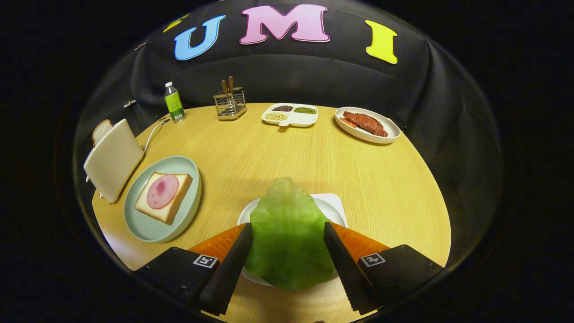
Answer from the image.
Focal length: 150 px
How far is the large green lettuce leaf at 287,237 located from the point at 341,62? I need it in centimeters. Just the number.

66

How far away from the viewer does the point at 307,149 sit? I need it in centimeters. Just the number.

32

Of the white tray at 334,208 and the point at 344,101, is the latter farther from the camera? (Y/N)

Y

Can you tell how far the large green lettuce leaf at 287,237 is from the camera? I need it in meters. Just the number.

0.13

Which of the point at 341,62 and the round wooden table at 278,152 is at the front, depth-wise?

round wooden table at 278,152

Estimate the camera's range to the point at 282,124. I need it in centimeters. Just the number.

37

